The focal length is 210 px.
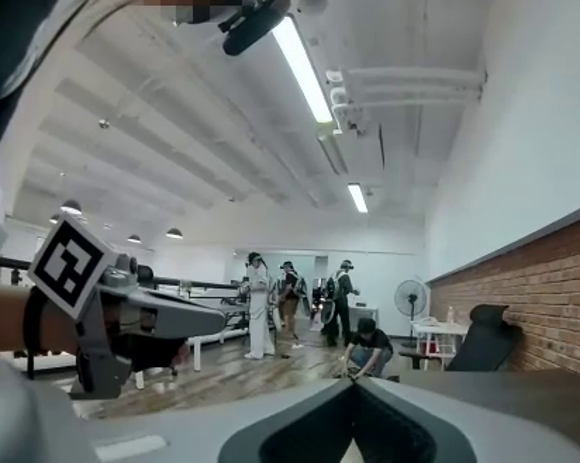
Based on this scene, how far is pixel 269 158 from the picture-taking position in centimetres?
378.9

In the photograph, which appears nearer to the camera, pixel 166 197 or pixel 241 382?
pixel 241 382

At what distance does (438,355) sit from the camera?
1.347m

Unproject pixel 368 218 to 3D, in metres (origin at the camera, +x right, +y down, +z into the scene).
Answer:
(1.701, -0.322, 4.524)

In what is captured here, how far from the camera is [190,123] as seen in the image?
318.8 centimetres

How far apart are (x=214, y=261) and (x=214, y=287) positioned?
2119 millimetres

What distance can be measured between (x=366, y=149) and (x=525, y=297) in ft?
7.176

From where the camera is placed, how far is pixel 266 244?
195.49 inches

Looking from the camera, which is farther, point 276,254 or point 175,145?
point 276,254

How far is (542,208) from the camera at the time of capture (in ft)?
1.735

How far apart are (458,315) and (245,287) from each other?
2.914 m

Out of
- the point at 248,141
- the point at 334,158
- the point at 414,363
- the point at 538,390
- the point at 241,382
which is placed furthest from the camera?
the point at 248,141

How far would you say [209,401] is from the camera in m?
1.490

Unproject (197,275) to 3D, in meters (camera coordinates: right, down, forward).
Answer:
(-2.224, 0.963, 5.077)

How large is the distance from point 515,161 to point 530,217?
36.8cm

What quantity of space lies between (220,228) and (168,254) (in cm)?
159.3

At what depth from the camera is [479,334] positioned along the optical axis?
916 mm

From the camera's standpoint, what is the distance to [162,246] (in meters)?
5.563

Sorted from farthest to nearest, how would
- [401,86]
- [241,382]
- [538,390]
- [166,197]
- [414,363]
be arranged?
[166,197] > [241,382] > [401,86] > [414,363] > [538,390]

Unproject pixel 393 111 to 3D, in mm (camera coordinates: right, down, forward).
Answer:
(1064, -1407, 2117)

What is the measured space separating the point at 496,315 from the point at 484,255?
1.715 feet

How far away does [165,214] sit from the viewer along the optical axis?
228.39 inches

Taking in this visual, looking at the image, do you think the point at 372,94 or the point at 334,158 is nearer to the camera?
the point at 372,94
